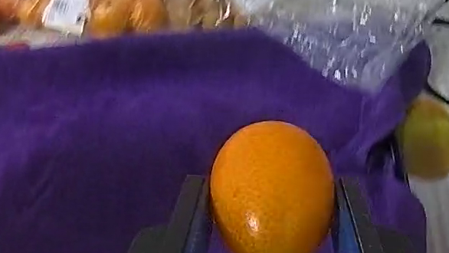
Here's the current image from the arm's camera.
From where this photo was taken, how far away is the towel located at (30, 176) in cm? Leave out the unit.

27.9

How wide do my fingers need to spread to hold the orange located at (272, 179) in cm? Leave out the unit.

3.2

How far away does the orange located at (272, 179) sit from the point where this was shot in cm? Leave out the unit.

10.3

